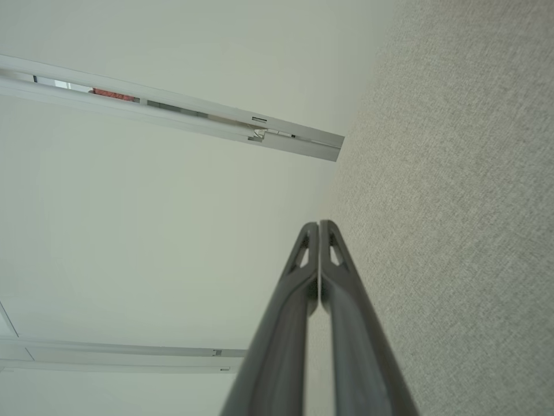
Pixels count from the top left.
Prompt: What distance is the spot at pixel (446, 310) from the camera at?
[1] 16.6 cm [2] 10.8 cm [3] 25.7 cm [4] 7.0 cm
Response: [1] 16.6 cm

Prompt: i need the depth for the spot at pixel (361, 127)
[1] 35.2 cm [2] 57.8 cm [3] 156.1 cm [4] 95.0 cm
Response: [1] 35.2 cm

Prompt: what is distance of the spot at pixel (429, 143) to the camera
[1] 10.1 cm [2] 4.9 cm [3] 20.6 cm [4] 42.2 cm
Response: [3] 20.6 cm

Prompt: Depth estimate for the spot at pixel (352, 87), please.
[1] 260.2 cm [2] 33.5 cm [3] 131.3 cm [4] 66.3 cm
Response: [4] 66.3 cm

Prompt: depth of the spot at pixel (232, 85)
[1] 16.6 cm [2] 66.2 cm [3] 41.7 cm [4] 26.3 cm
Response: [2] 66.2 cm

